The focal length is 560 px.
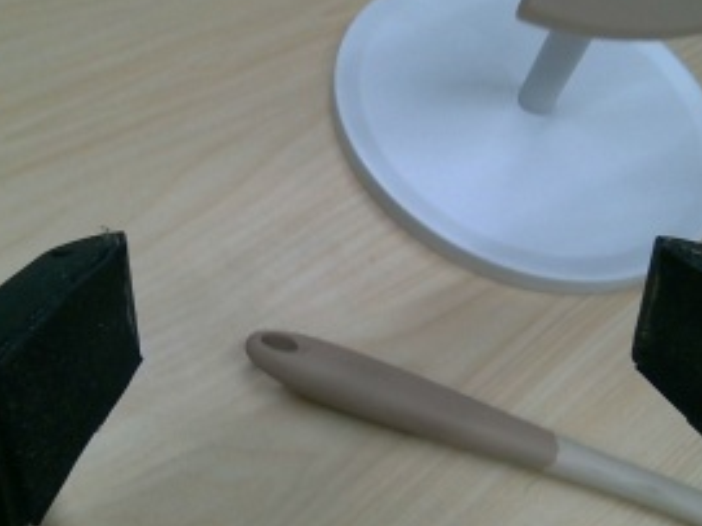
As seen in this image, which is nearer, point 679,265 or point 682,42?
point 679,265

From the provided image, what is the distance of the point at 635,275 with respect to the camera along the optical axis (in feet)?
0.821

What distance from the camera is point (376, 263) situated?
246 mm

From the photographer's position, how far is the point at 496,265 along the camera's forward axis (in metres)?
0.244

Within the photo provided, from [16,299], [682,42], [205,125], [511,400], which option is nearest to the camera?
[16,299]

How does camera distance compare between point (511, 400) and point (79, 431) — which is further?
point (511, 400)

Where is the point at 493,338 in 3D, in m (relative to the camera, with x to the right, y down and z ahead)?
(0.060, 0.031, 0.236)

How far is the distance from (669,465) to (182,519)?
0.606 feet

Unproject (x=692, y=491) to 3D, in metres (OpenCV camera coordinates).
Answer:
(0.128, 0.085, 0.210)

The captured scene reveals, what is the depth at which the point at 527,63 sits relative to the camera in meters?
0.305

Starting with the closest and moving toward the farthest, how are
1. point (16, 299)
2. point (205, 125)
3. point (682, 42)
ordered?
point (16, 299), point (205, 125), point (682, 42)

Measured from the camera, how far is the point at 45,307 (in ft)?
0.240

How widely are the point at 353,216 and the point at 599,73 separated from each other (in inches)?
6.66

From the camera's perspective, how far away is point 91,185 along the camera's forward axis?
24.3 cm

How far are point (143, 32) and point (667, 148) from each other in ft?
0.914

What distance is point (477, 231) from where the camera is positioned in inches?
9.80

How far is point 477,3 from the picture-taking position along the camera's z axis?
323 mm

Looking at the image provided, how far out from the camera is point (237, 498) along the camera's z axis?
0.635 ft

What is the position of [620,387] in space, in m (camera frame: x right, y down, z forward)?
(0.112, 0.052, 0.234)

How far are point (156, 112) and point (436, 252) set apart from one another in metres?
0.148

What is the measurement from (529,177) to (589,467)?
0.431 ft

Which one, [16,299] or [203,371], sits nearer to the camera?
[16,299]

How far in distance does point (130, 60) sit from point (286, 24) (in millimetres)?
86
